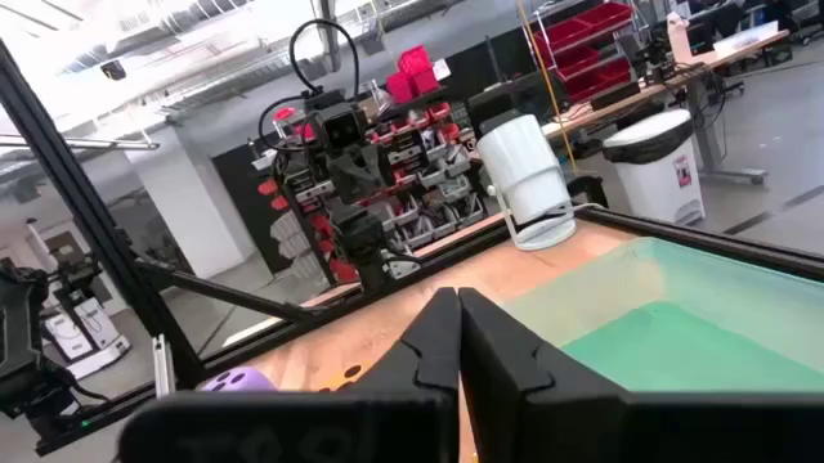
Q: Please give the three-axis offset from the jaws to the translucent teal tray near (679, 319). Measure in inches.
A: right: 8.9 inches, then down: 5.8 inches, then forward: 9.1 inches
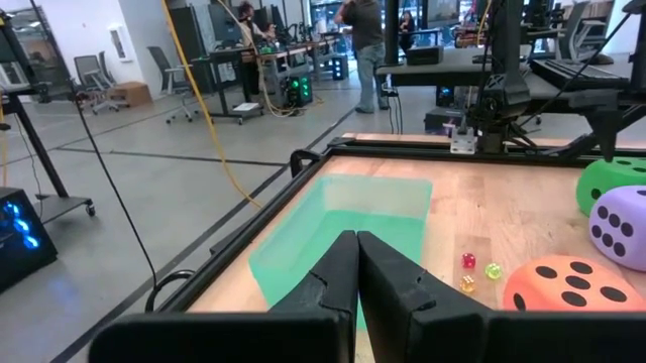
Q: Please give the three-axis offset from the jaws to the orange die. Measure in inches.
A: right: 7.5 inches, then down: 4.7 inches, then forward: 5.4 inches
